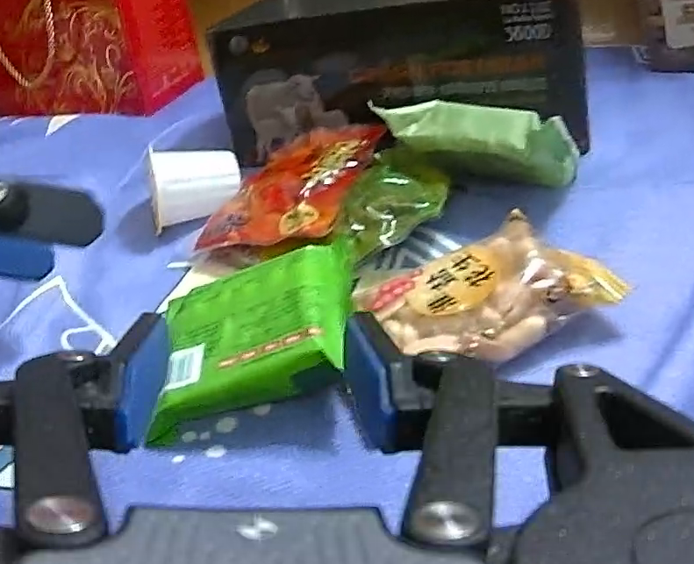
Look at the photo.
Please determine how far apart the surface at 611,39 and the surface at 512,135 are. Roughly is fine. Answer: 11 inches
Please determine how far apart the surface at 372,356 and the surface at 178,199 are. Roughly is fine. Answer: 9 inches
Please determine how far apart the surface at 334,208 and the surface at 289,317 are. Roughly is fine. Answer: 3 inches
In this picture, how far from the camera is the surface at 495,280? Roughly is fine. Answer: 8 inches
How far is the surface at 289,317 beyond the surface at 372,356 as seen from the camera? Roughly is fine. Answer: 4 inches
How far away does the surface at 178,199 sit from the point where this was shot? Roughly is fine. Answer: 12 inches
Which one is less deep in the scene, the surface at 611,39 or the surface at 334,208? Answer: the surface at 334,208
